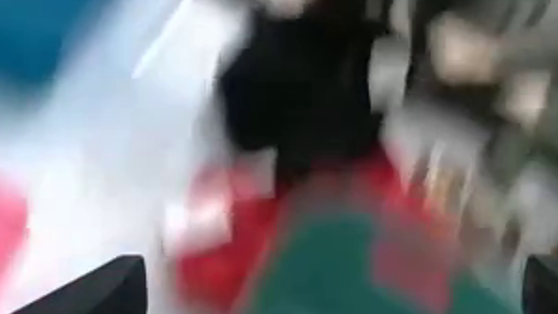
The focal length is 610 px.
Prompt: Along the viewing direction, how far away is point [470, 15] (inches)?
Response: 12.2 in

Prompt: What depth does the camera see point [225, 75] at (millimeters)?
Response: 537 mm

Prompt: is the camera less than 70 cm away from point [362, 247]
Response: yes

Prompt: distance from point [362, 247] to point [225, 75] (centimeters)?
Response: 22.4 cm

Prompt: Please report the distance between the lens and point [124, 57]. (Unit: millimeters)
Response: 534 mm

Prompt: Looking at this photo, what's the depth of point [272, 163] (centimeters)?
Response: 50.4 cm

